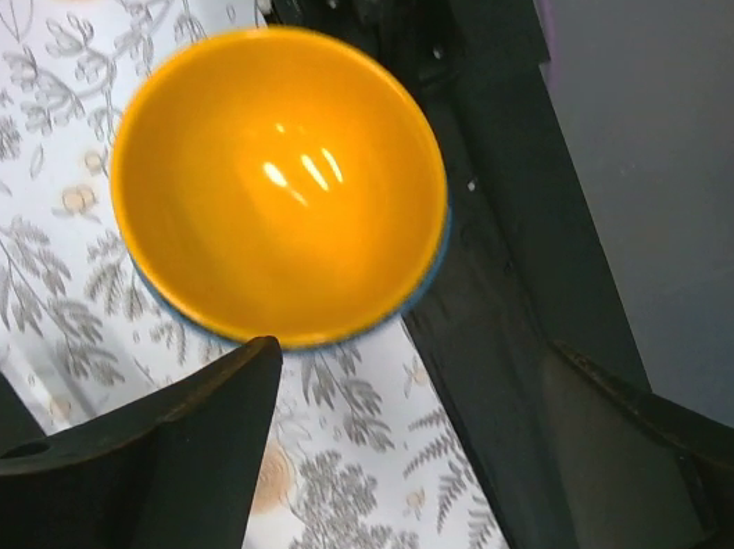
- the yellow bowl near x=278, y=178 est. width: 11 cm
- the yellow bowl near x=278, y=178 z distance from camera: 21 cm
